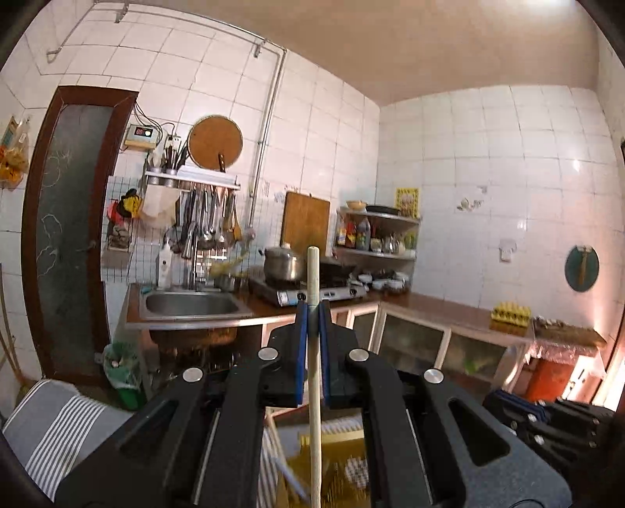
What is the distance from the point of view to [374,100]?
2.259 metres

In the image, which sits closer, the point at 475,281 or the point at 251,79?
the point at 251,79

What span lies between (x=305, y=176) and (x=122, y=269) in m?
1.457

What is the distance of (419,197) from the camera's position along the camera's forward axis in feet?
6.653

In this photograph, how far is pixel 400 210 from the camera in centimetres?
218.1

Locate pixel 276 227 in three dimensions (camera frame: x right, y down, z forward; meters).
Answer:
(-0.253, -0.154, 1.709)

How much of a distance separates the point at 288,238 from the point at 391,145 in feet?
4.931

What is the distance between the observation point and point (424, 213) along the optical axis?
198.6 cm

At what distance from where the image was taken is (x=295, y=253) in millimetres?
1363

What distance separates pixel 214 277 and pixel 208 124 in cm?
96.7

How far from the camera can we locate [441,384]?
0.060 metres

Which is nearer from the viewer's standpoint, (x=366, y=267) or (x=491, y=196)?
(x=491, y=196)

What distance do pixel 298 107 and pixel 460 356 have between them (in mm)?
2133

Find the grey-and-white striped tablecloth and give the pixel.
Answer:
(55, 417)

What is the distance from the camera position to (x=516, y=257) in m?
1.326

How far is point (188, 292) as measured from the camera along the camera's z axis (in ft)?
3.901

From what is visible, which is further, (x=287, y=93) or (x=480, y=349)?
(x=287, y=93)

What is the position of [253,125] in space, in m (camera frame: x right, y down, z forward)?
(-0.410, -0.856, 1.490)
